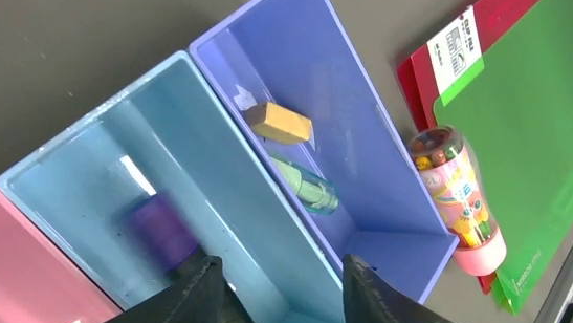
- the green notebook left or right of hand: Right
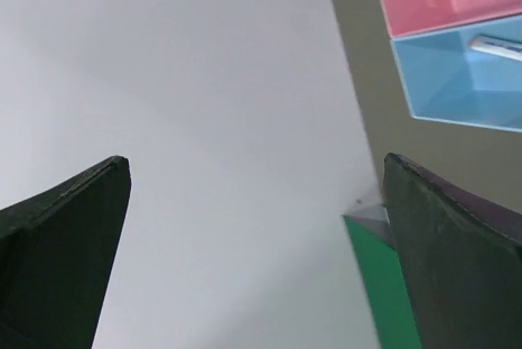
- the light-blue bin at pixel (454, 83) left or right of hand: Right
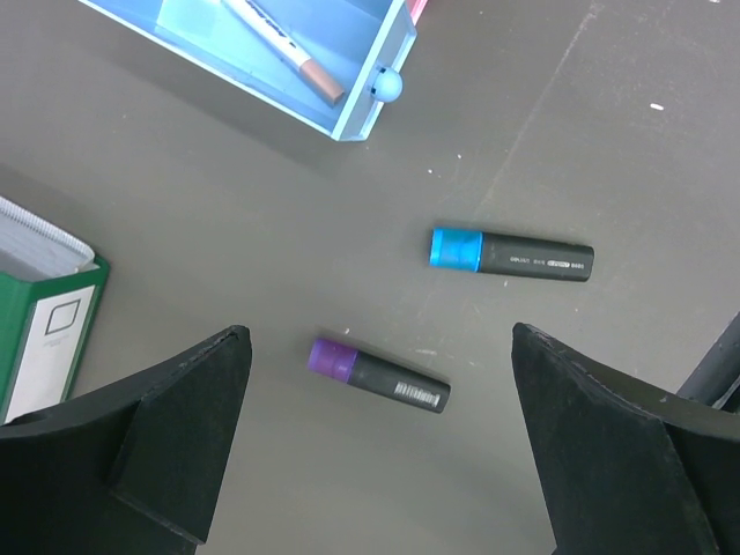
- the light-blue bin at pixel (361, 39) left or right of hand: Left
